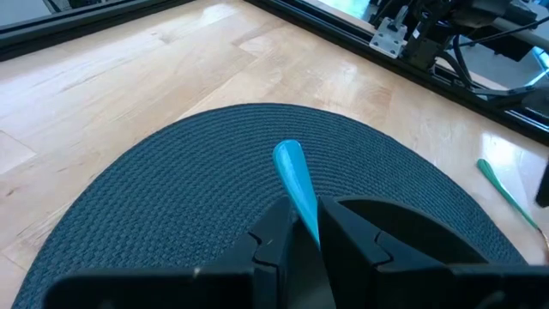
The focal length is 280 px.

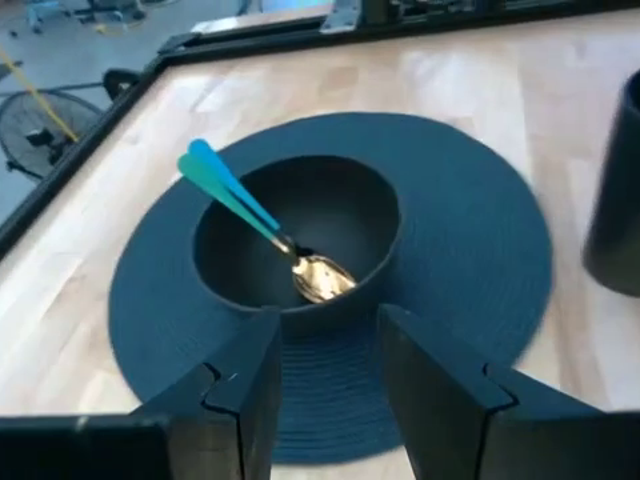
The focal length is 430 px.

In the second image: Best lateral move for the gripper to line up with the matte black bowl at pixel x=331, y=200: right.
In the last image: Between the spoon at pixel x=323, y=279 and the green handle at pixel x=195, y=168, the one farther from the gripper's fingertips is the green handle.
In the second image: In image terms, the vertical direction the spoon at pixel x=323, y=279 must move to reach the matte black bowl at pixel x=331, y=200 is up.
